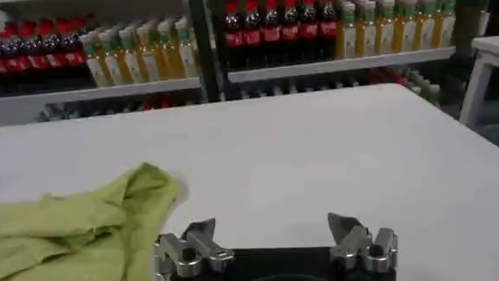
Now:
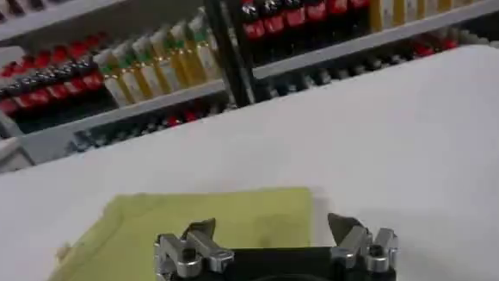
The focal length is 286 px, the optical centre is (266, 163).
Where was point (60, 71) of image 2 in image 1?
[44, 44]
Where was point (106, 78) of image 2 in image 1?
[89, 57]
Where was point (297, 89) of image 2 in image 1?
[267, 95]
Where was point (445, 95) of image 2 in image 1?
[357, 117]
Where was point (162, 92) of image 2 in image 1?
[141, 80]
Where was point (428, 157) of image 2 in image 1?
[325, 156]
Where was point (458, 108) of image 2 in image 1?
[361, 127]
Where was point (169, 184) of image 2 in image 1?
[135, 153]
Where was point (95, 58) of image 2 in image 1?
[80, 37]
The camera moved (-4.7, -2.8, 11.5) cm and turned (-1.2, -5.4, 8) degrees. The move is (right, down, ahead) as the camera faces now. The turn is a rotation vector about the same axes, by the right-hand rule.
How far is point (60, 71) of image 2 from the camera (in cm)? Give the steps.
In image 1: (44, 44)
Lens distortion: small
Corrected for the turn = (44, 44) rotated by (1.2, 5.4, -8) degrees = (69, 74)
Disparity in x = 69 - 60 = 9 px, too small to triangulate
Depth by eye ≈ 101.2 cm
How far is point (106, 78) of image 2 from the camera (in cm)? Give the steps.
In image 1: (89, 57)
Lens distortion: small
Corrected for the turn = (89, 57) rotated by (1.2, 5.4, -8) degrees = (111, 79)
Disparity in x = 111 - 106 = 5 px, too small to triangulate
Depth by eye ≈ 102.4 cm
